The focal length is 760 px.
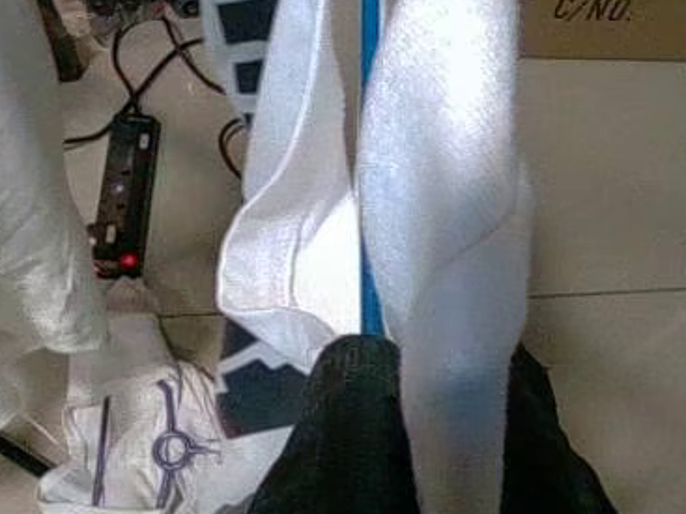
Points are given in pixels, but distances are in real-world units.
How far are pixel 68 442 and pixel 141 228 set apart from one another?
0.851ft

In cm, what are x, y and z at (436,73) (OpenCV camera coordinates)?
(0.8, -1.6, 6.6)

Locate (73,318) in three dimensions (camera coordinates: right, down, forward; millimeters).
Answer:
(-202, 46, 566)

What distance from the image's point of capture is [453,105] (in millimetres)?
65

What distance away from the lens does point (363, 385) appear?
0.069 m

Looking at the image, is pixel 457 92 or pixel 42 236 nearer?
pixel 457 92

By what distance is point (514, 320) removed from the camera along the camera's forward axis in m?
0.063

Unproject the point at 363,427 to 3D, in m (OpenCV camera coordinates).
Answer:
(0.002, 0.015, 0.065)

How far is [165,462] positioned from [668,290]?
631 mm

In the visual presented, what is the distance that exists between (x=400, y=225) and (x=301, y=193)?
0.255ft

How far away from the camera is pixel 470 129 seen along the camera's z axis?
0.211 feet

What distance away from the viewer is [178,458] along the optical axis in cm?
79.4

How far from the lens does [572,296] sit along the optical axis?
923 millimetres

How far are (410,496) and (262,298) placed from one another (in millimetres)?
99

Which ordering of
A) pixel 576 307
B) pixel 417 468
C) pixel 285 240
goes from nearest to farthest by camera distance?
pixel 417 468 < pixel 285 240 < pixel 576 307

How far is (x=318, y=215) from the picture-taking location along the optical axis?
146mm

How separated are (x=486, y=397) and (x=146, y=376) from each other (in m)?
0.816

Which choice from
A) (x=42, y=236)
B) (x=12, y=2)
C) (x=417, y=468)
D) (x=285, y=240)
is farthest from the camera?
(x=42, y=236)

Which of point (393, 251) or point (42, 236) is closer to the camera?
point (393, 251)

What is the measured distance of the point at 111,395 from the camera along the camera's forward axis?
833 mm

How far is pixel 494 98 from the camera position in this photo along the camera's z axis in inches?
2.52

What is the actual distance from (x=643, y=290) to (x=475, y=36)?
3.081ft

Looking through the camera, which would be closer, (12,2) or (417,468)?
(417,468)
